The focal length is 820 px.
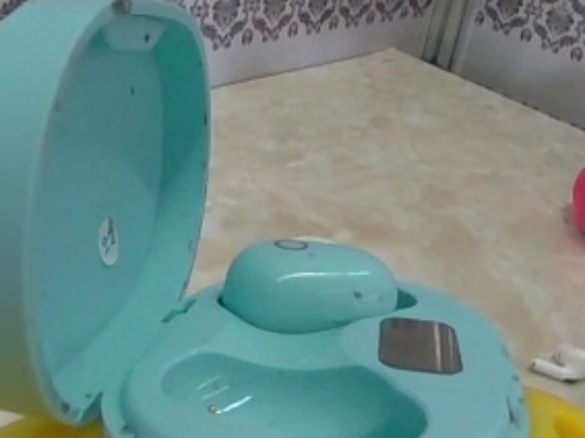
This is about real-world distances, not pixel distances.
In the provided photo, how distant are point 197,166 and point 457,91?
0.710 metres

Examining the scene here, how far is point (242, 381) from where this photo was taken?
8.3 cm

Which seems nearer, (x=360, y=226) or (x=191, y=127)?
(x=191, y=127)

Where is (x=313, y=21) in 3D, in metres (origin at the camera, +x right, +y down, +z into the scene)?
(0.020, -0.185, 0.752)

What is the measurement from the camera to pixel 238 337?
0.090 meters

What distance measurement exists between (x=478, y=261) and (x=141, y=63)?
0.447 metres

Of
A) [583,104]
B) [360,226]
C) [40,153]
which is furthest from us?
[583,104]

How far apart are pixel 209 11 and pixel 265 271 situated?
58.3 cm

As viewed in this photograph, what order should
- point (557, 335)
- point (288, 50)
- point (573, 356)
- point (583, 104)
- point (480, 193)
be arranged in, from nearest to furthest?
point (573, 356) → point (557, 335) → point (480, 193) → point (288, 50) → point (583, 104)

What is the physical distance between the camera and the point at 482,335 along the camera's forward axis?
0.091 metres

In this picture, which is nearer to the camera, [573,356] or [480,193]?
[573,356]

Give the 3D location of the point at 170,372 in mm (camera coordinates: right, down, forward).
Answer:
(-11, 14, 78)

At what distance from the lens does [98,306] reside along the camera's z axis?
0.092 metres

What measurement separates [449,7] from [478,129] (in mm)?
238

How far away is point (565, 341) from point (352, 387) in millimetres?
412

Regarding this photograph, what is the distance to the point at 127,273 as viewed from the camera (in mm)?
102

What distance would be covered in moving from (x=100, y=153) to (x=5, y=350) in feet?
0.109

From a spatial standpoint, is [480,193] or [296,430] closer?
[296,430]

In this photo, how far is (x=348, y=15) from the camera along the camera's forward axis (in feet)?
2.590

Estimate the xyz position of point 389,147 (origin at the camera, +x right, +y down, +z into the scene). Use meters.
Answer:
(0.077, -0.057, 0.645)

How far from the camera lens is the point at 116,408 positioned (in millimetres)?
74

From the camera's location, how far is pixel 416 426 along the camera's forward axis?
0.073 metres

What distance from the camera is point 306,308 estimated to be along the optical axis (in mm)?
92
